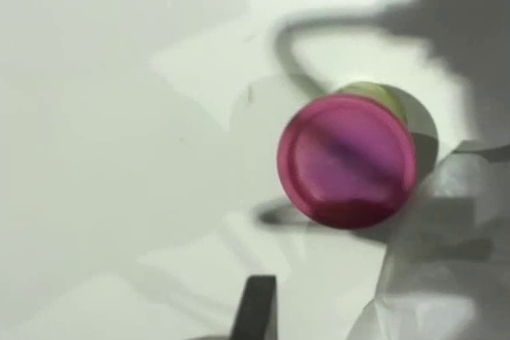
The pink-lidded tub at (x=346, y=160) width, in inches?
Approximately 2in.
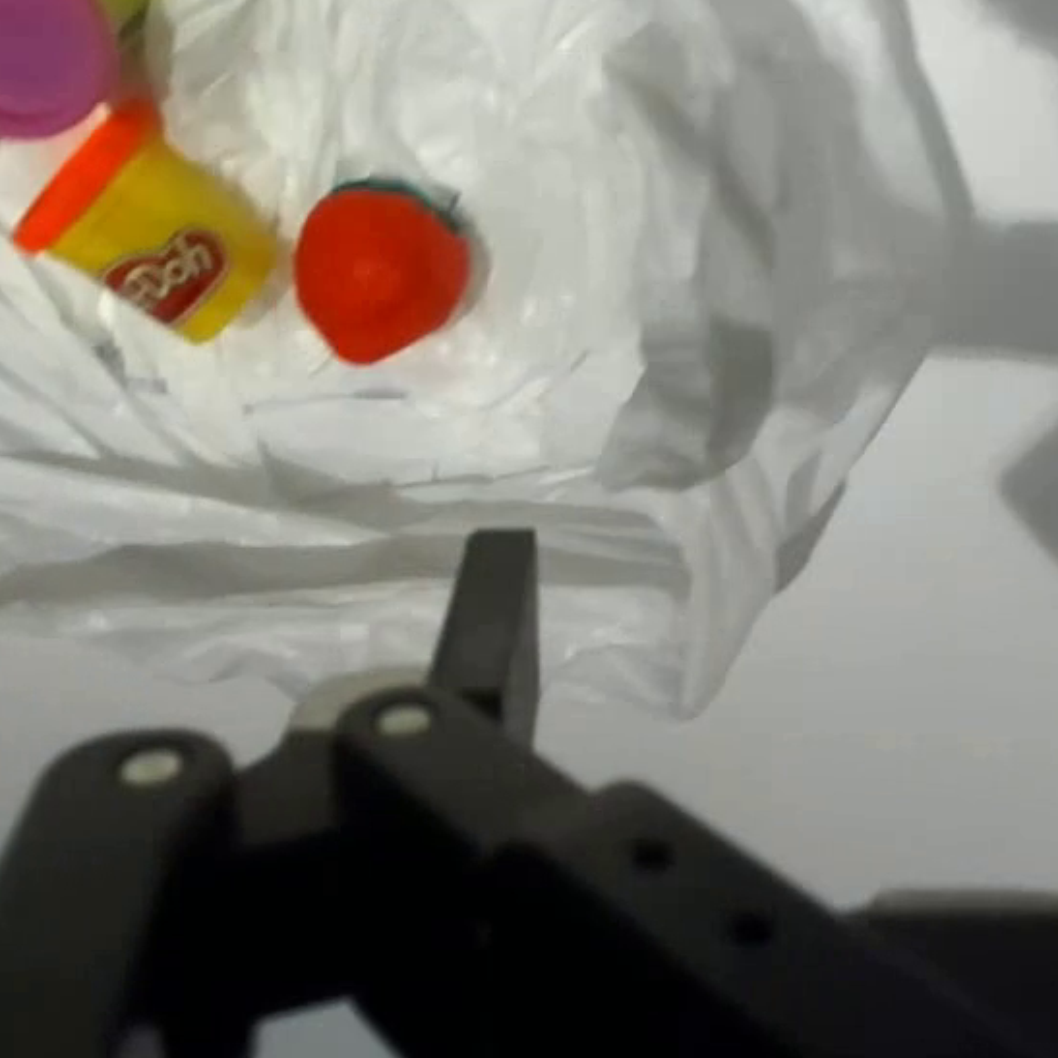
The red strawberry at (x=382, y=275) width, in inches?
Approximately 2in.
